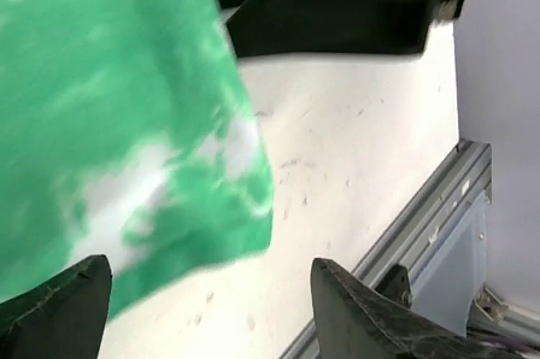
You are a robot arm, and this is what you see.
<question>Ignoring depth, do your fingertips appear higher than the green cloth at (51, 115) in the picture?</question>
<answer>no</answer>
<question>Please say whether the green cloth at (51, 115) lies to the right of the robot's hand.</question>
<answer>no</answer>
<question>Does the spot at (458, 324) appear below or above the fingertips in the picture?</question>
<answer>below</answer>
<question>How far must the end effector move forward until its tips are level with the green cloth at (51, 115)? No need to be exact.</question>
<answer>4 cm</answer>
